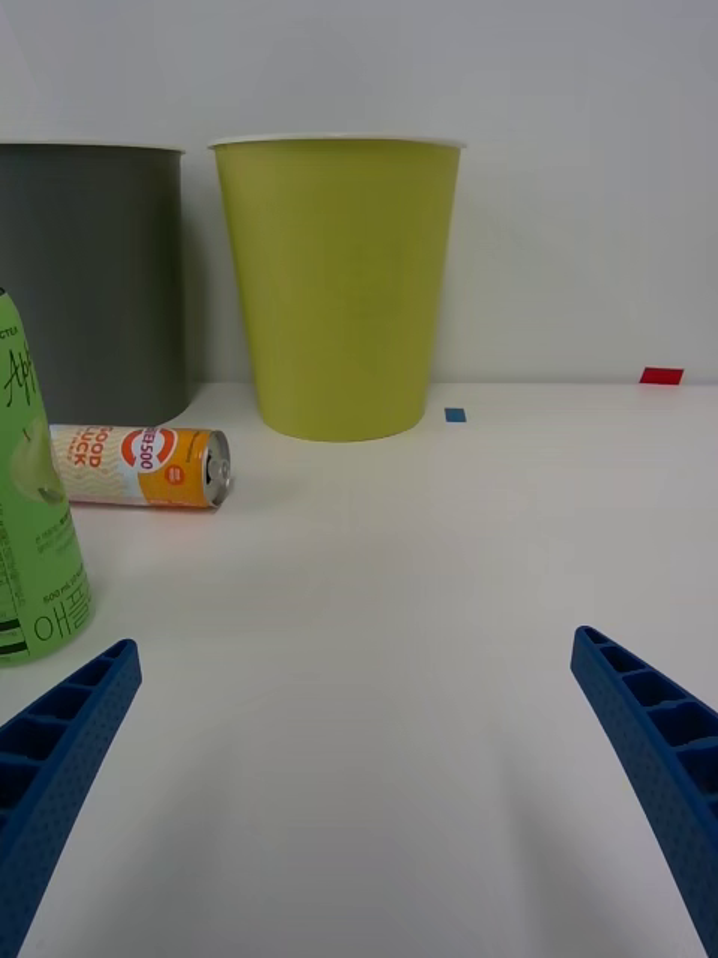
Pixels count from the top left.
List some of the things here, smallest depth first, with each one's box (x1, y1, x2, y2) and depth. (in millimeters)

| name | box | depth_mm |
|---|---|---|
| orange and white can | [51, 425, 230, 509] | 376 |
| yellow-green bin | [211, 135, 462, 442] | 425 |
| dark gray bin | [0, 142, 188, 425] | 444 |
| blue square | [444, 407, 467, 422] | 571 |
| red square | [640, 367, 684, 386] | 649 |

